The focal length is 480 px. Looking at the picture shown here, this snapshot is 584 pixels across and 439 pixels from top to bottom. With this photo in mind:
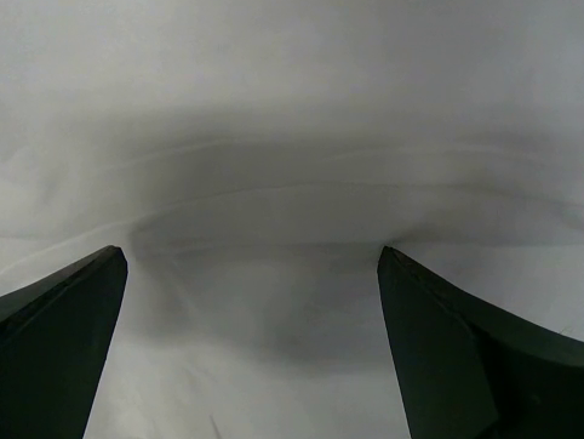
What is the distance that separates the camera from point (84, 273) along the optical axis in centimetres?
11.7

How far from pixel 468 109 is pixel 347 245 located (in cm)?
5.4

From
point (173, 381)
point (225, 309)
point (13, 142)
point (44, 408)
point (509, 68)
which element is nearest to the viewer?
point (44, 408)

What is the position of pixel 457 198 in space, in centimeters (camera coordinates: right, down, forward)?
(4.8, -0.6, 14.0)

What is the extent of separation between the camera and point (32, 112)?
134mm

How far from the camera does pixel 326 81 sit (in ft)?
0.403

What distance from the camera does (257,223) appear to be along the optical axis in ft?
0.492

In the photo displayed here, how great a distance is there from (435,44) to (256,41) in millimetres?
44

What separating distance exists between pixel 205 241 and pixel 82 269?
1.76 inches

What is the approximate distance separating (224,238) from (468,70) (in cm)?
8.6

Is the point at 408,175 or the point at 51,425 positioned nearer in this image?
the point at 51,425

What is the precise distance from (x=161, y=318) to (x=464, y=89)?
13.0cm

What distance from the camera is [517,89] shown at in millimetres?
120

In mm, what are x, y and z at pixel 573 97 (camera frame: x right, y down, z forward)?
(71, -31, 120)

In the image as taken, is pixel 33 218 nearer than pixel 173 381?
Yes

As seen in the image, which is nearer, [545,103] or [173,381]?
[545,103]

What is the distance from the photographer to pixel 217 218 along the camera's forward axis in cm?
15.0

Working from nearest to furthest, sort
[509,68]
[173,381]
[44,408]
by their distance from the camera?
1. [44,408]
2. [509,68]
3. [173,381]

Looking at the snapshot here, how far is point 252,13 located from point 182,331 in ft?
0.392

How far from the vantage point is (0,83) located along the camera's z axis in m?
0.129

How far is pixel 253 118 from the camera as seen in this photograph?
0.130 metres

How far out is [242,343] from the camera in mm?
183

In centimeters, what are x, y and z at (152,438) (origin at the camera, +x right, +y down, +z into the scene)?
(-6.7, 10.5, 22.7)
